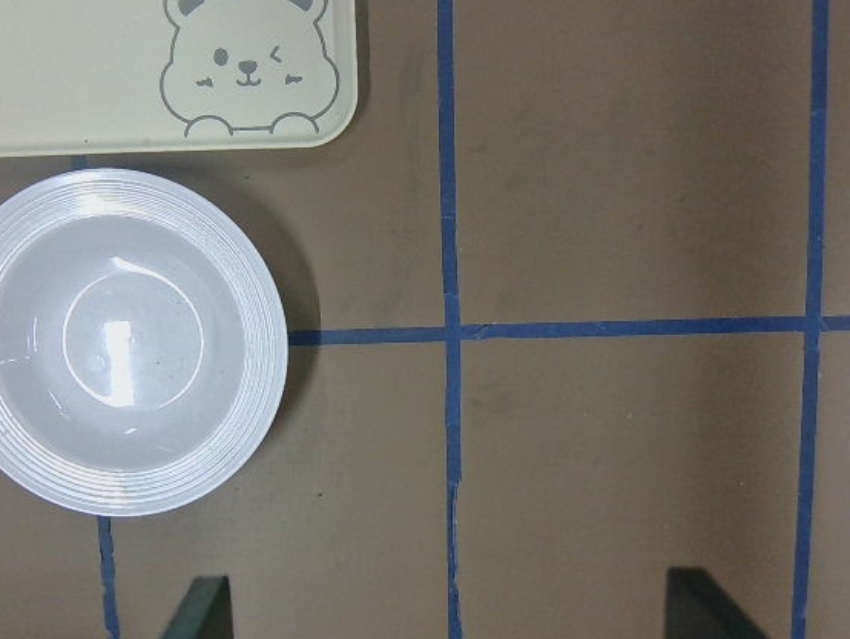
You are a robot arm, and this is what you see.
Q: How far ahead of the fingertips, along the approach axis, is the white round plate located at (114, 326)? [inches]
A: Approximately 12.7 inches
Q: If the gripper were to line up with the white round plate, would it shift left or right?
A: Left
